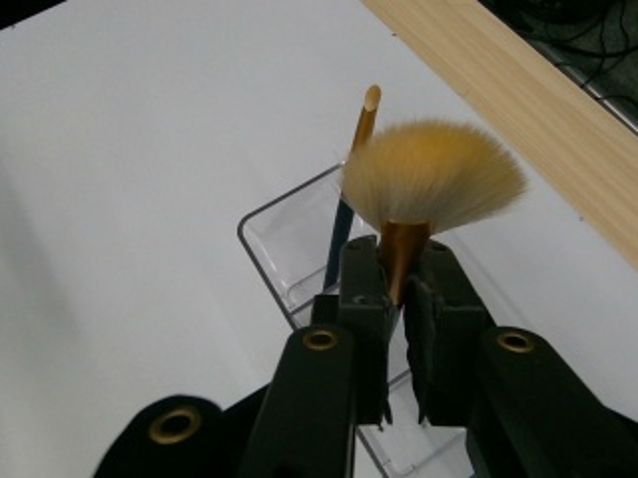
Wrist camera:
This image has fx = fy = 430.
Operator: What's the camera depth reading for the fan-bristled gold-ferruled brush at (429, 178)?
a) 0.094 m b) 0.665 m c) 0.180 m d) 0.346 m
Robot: a
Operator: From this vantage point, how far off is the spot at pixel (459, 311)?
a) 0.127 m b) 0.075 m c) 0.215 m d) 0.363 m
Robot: b
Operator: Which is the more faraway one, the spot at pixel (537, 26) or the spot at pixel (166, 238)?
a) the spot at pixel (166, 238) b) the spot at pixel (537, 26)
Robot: b
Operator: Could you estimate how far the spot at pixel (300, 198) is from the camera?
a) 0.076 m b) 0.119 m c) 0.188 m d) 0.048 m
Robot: c
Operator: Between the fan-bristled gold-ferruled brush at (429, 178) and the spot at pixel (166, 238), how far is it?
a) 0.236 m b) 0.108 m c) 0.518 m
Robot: a
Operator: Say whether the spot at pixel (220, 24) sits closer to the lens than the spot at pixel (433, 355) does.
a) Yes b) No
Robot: b
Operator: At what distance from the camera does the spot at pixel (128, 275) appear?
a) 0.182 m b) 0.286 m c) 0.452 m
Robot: b
